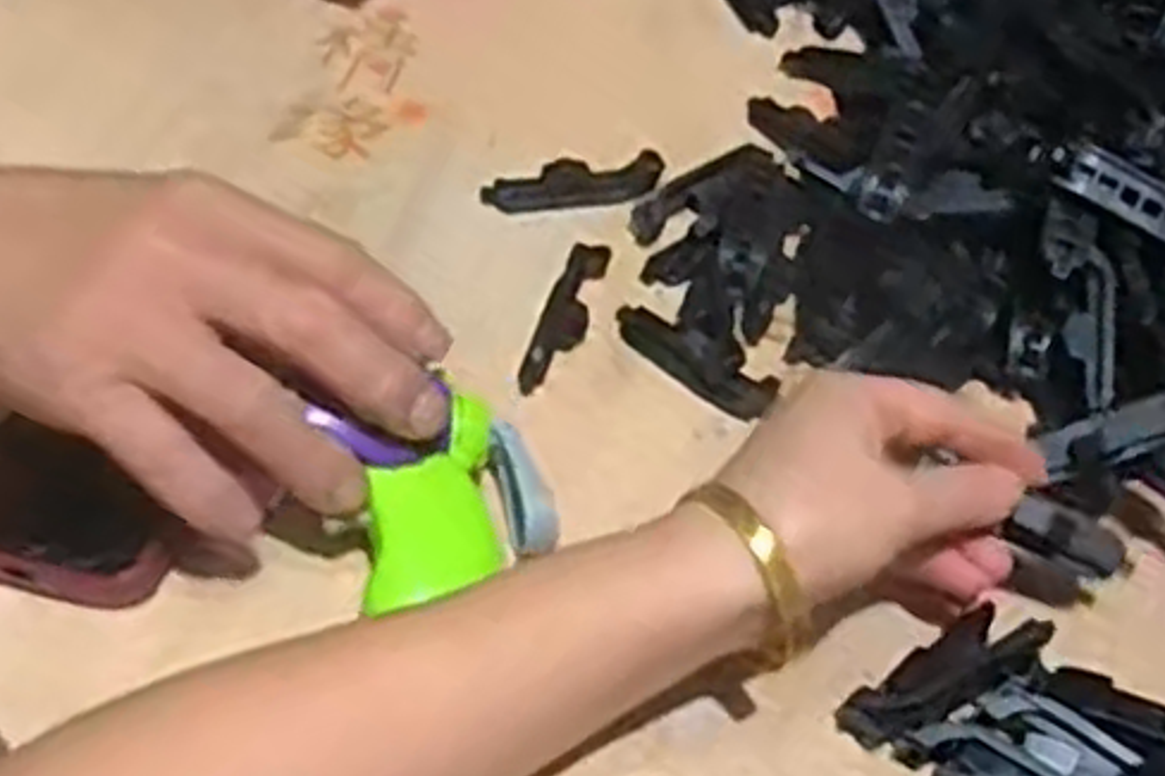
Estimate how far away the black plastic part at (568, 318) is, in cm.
52.1
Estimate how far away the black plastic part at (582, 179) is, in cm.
57.3
